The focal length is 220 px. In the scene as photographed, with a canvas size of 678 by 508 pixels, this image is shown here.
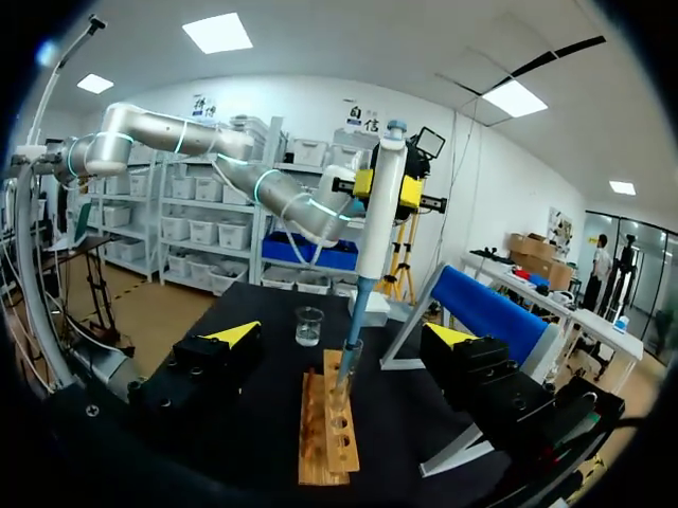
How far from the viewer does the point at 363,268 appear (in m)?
0.200

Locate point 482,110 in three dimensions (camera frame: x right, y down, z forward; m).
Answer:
(1.748, -1.721, 2.014)

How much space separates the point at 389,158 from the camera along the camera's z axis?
185 mm

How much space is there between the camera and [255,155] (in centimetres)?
190.1

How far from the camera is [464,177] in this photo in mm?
2480

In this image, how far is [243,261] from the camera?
2121 mm

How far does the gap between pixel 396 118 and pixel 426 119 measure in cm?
39.8

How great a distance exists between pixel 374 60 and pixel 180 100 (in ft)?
8.252

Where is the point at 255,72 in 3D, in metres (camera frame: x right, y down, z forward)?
(-1.070, -2.136, 1.950)

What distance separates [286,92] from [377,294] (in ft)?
8.170

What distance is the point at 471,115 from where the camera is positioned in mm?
2237

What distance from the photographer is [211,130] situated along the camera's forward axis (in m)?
0.485

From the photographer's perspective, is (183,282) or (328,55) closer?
(328,55)

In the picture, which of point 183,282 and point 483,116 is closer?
point 183,282

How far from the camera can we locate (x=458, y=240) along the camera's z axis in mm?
2644

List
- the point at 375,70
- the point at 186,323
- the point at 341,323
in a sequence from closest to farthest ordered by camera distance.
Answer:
the point at 341,323
the point at 186,323
the point at 375,70

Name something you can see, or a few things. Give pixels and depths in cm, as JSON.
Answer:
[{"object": "test tube", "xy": [343, 375], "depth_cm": 22.7}]

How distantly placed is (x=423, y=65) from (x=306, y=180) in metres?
1.723
